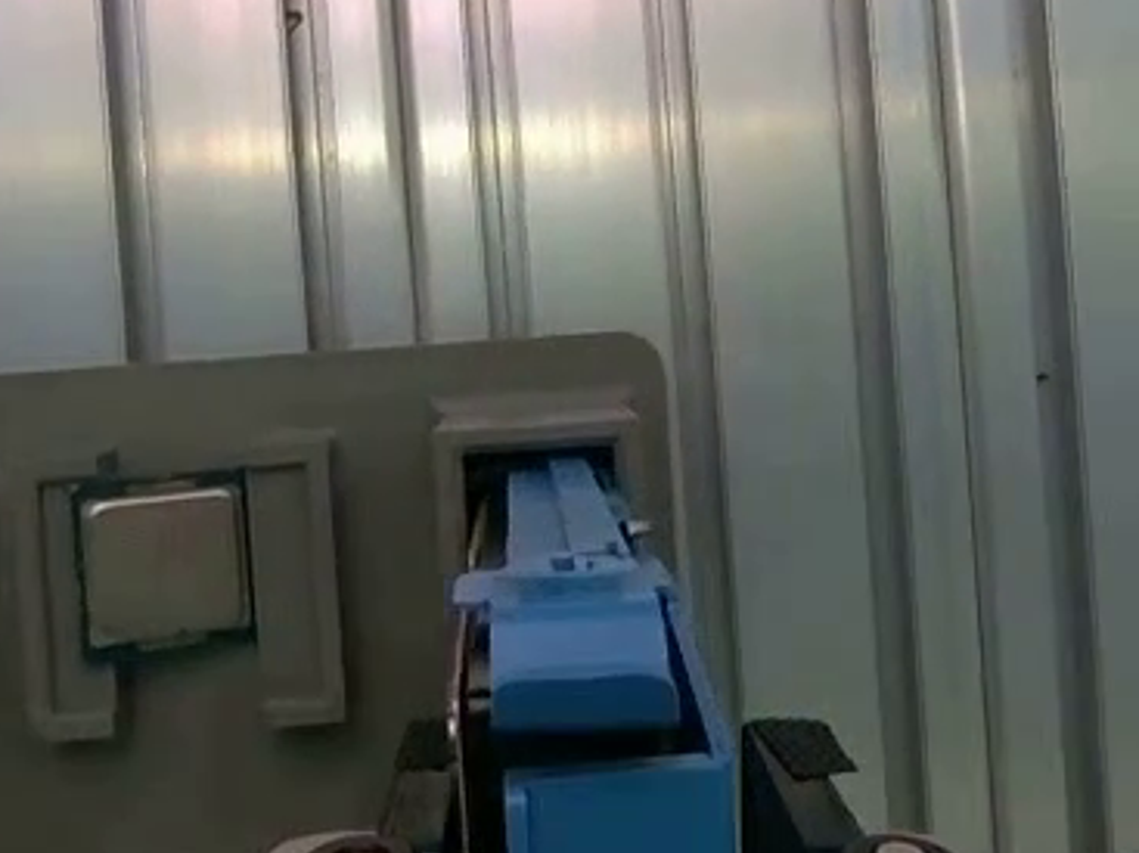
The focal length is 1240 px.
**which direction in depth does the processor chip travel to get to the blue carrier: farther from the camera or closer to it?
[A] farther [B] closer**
[B] closer

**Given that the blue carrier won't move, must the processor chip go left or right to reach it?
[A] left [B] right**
[B] right

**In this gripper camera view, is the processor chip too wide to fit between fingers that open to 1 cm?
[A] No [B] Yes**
[B] Yes

